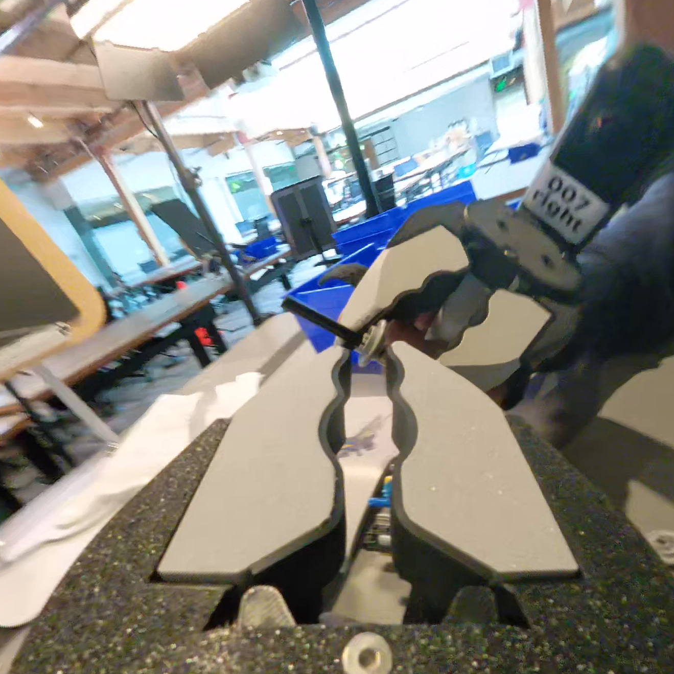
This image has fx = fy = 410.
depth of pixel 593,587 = 5.4cm
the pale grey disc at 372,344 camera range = 14.5cm
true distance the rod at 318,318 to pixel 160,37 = 83.9cm
